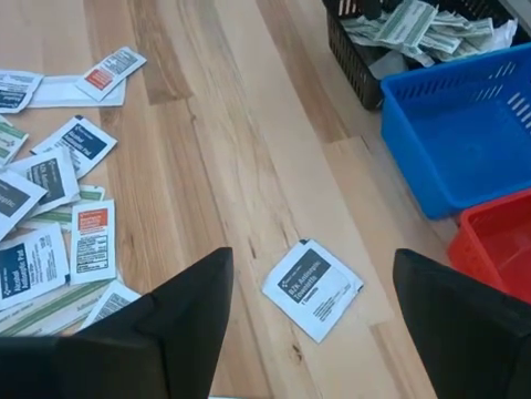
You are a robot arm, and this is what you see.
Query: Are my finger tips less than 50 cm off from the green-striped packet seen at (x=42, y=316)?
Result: yes
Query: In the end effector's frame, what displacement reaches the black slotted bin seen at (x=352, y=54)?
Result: 5.0 cm to the right, 6.4 cm up, 23.2 cm forward
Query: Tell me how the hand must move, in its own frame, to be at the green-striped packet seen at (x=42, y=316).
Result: 17.1 cm to the left, 10.2 cm down, 10.1 cm forward
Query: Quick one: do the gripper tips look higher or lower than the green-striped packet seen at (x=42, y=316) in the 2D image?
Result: higher
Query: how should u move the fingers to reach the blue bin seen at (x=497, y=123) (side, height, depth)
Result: 18.5 cm to the right, 0.7 cm up, 23.2 cm forward
